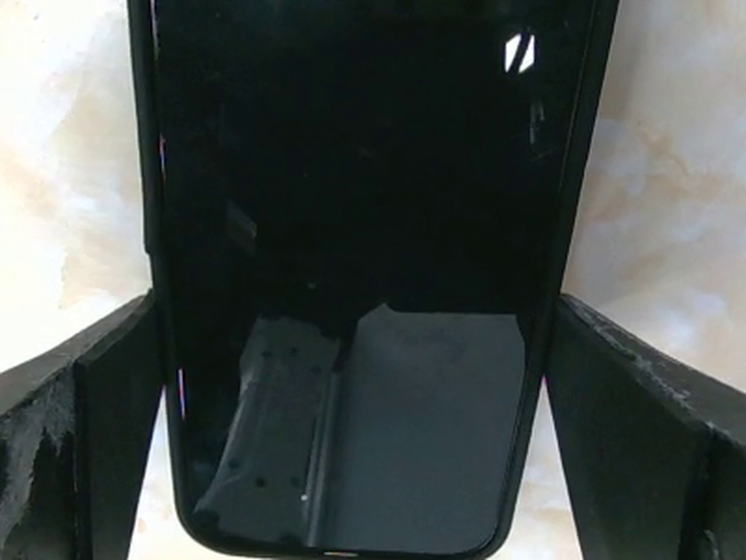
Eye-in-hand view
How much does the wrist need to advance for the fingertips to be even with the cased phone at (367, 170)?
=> About 0.9 cm.
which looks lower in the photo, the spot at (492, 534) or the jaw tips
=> The spot at (492, 534).
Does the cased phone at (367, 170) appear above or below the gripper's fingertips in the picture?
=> Above.
